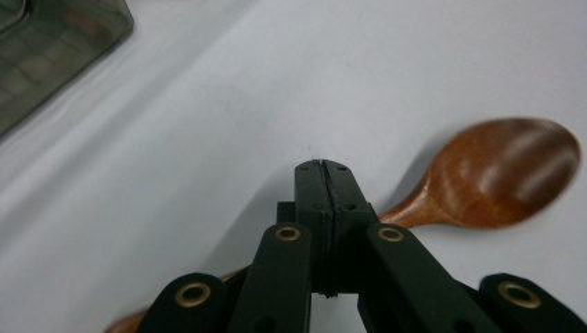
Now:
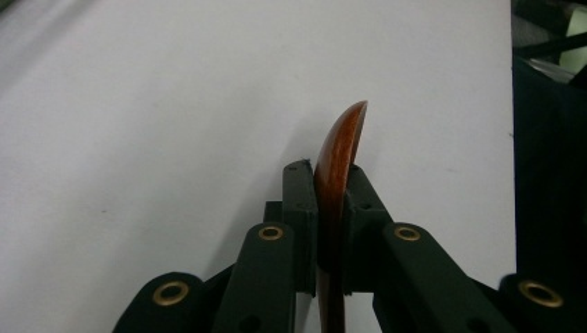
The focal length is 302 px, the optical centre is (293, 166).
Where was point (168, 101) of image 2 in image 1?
[358, 62]
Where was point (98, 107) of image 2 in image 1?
[299, 56]
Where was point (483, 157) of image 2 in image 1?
out of view
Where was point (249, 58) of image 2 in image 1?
[429, 37]
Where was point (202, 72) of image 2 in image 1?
[387, 42]
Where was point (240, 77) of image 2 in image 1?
[421, 52]
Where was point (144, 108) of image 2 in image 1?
[338, 65]
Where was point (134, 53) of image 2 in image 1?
[327, 14]
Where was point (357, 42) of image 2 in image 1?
[532, 38]
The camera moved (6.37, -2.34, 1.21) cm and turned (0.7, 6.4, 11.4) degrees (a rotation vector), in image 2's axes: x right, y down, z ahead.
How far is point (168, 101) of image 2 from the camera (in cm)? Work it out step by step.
Same point in image 1: (358, 62)
Lens distortion: small
With the camera's turn undone = (358, 62) rotated by (-0.7, -6.4, -11.4) degrees = (302, 60)
Parallax in x = 302 - 168 = 134 px
Pixels from centre = 302 - 293 = 9 px
Depth = (focal length * move right - pixels from centre * move ahead) / parallax = (302 * 6.37 - 9 * 1.21) / 134 = (1923.74 - 10.89) / 134 = 1912.85 / 134 = 14.3 cm
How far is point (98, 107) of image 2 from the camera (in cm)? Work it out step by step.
Same point in image 1: (299, 56)
Lens distortion: small
With the camera's turn undone = (299, 56) rotated by (-0.7, -6.4, -11.4) degrees = (244, 64)
Parallax in x = 244 - 98 = 146 px
Pixels from centre = 244 - 293 = -49 px
Depth = (focal length * move right - pixels from centre * move ahead) / parallax = (302 * 6.37 - (-49) * 1.21) / 146 = (1923.74 - (-59.29)) / 146 = 1983.03 / 146 = 13.6 cm
